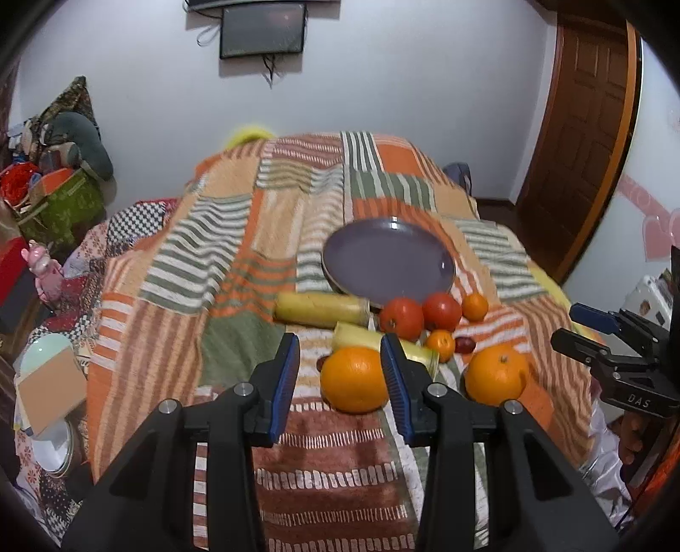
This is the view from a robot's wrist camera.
Quick one: depth of the empty purple plate at <386, 259>? Answer: The depth is 0.392 metres.
How far from the camera would you say the patchwork blanket at <238, 237> is? Answer: Estimated at 0.422 metres.
What distance separates the big orange at <352, 377> from the camera? Answer: It's about 0.193 metres away.
When you look at this photo, can you tell me which of the two, the point at <351, 302> or the point at <347, 134>, is positioned farther away from the camera that took it? Answer: The point at <347, 134>, it's more distant.
Report the point-to-point distance between the big orange at <352, 377> and the patchwork blanket at <238, 237>. Answer: Straight line: 0.328 metres.
Compute the depth of the point at <389, 287> in camera coordinates. Answer: 0.348 metres from the camera.
farther from camera: the point at <544, 312> than the point at <210, 129>? Answer: no
